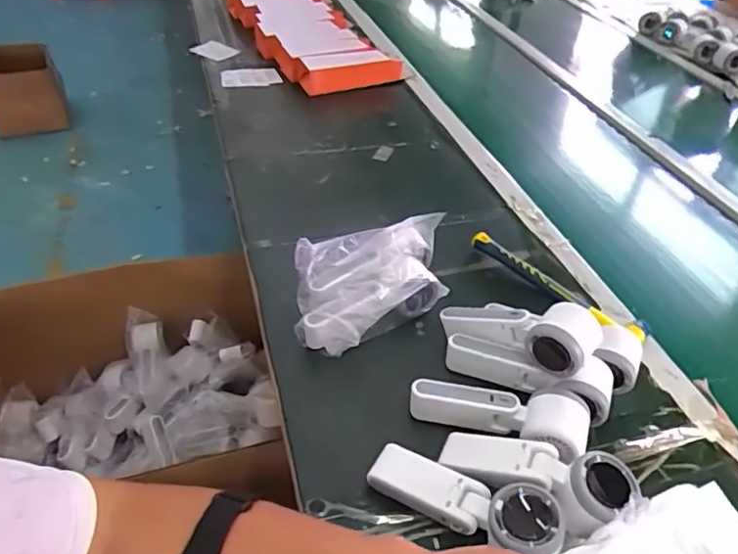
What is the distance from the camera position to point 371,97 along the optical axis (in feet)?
3.708

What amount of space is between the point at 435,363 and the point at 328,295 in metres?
0.143

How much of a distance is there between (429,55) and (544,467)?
126.9 cm

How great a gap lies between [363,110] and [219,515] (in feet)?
2.870

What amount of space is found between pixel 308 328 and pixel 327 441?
0.122 meters

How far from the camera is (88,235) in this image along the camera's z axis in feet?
6.655

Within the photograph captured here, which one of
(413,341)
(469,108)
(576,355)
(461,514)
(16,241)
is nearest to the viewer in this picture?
(461,514)

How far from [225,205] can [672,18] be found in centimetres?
147.5

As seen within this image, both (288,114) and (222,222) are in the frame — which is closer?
(288,114)

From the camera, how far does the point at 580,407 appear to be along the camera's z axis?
1.704 feet

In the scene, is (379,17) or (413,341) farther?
(379,17)

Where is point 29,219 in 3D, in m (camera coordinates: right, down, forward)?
(-1.135, -0.191, 1.859)

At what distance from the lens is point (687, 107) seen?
1820mm

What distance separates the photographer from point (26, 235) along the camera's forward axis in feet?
6.054

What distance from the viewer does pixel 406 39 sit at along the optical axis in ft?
4.747

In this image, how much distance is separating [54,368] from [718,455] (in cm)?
97.6

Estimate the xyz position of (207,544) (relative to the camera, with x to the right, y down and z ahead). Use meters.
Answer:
(-0.102, 0.169, 0.350)

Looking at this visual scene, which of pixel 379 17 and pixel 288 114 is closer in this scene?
pixel 288 114

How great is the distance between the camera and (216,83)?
113.8 cm

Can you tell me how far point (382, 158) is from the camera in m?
0.959

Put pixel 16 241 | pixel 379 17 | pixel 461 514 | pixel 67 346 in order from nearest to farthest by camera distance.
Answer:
pixel 461 514
pixel 67 346
pixel 379 17
pixel 16 241

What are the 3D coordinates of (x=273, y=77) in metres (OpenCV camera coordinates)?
(-0.197, -0.412, 1.150)

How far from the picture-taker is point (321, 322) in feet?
1.972
